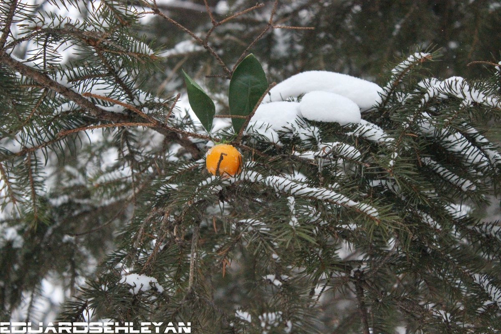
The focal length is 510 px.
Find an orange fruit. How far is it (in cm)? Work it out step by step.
Location: (225, 159)
Edge pixels: (205, 157), (241, 163)
Size in the image = √((241 - 205)² + (163 - 157)²) = 36 px
Real size ≈ 4.9 cm
Depth = focal length × real size / size in the image = 510 × 4.9 / 36 = 69.4 cm
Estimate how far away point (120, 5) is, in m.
0.692
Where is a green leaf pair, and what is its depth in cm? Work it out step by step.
Location: (237, 94)
Edge pixels: (195, 112), (265, 75)
Size in the image = √((265 - 195)² + (112 - 75)²) = 79 px
Real size ≈ 11.9 cm
Depth = focal length × real size / size in the image = 510 × 11.9 / 79 = 76.8 cm
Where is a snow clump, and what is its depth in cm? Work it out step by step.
Location: (330, 85)
Edge pixels: (271, 88), (383, 90)
Size in the image = √((383 - 271)² + (90 - 88)²) = 112 px
Real size ≈ 19.6 cm
Depth = focal length × real size / size in the image = 510 × 19.6 / 112 = 89.2 cm
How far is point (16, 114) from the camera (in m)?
0.779
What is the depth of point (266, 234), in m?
0.611
